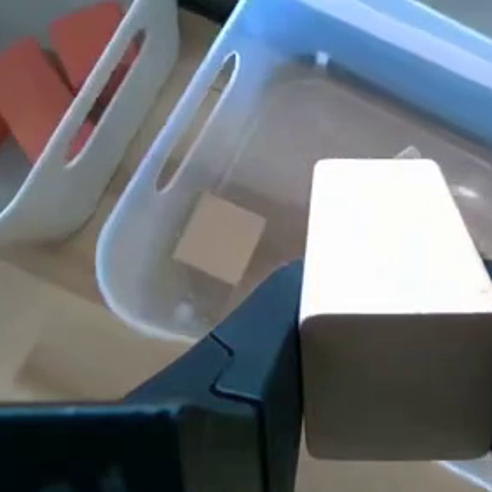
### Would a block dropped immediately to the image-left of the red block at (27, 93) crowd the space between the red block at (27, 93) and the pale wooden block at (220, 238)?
No.

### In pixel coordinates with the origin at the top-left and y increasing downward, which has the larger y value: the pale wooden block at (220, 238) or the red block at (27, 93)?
The pale wooden block.

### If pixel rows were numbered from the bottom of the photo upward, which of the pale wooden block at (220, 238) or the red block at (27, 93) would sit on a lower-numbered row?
The pale wooden block.

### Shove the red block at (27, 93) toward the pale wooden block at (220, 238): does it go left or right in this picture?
Right.

